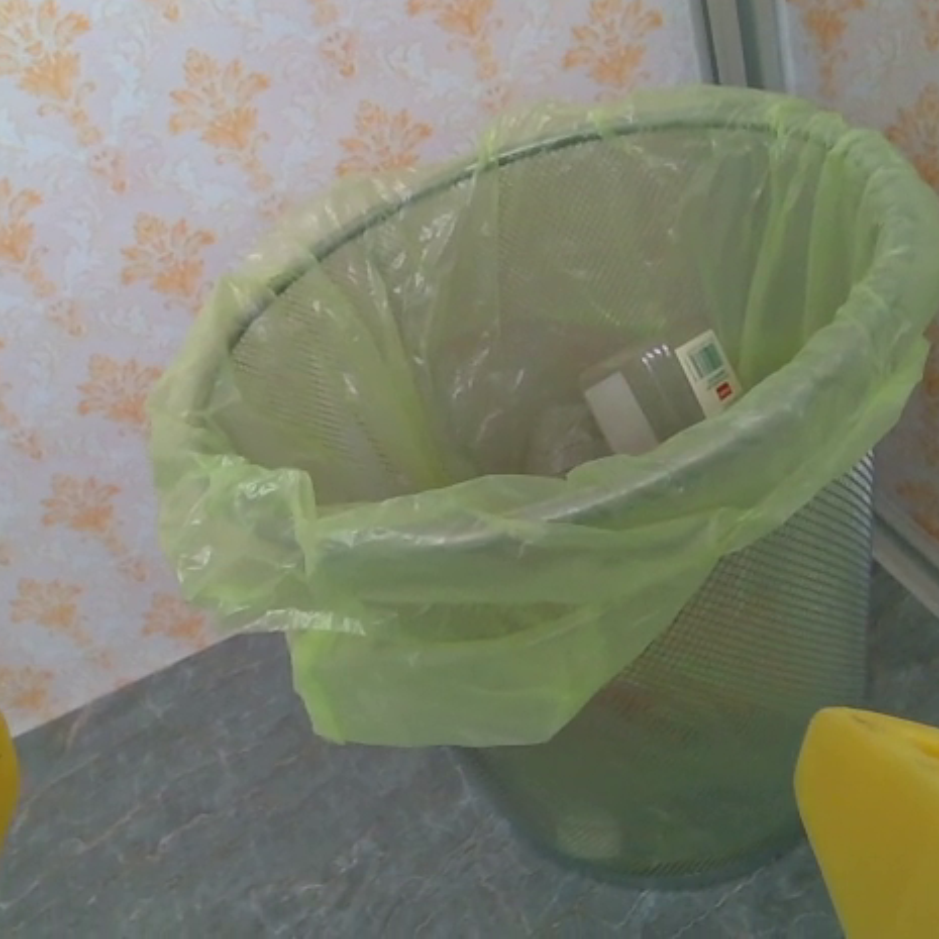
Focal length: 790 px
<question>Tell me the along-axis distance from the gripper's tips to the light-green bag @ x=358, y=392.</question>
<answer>Around 30.0 cm</answer>
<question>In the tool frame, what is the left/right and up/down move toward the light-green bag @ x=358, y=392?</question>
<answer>Left by 2.3 cm, down by 7.6 cm</answer>
